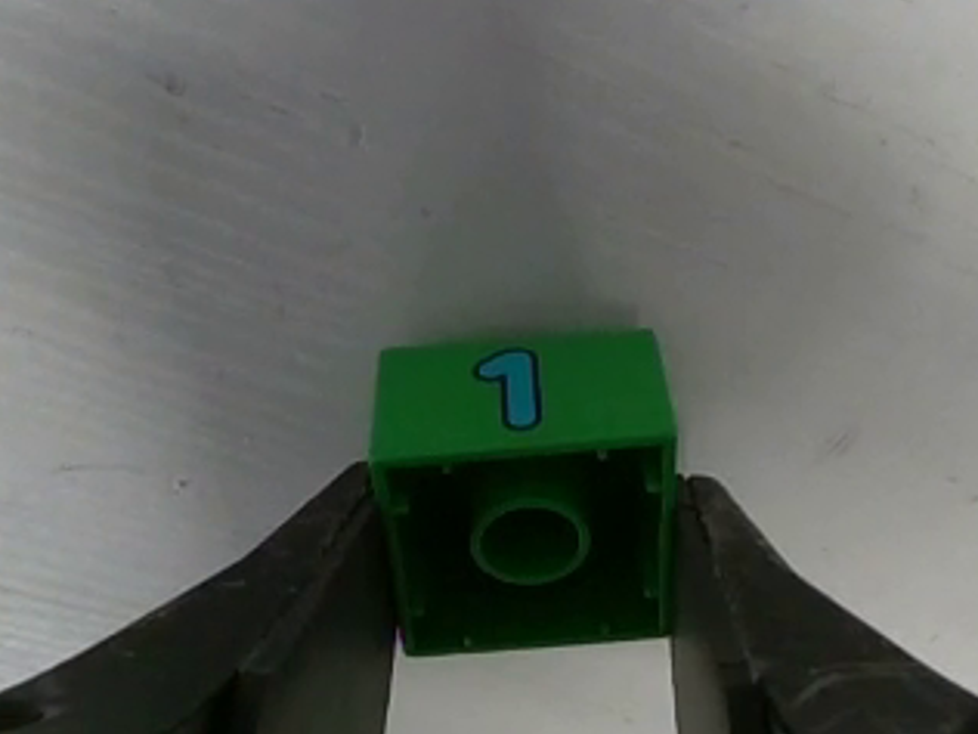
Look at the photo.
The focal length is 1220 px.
width of the small green brick seen at x=524, y=450?
The small green brick seen at x=524, y=450 measures 0.032 m across.
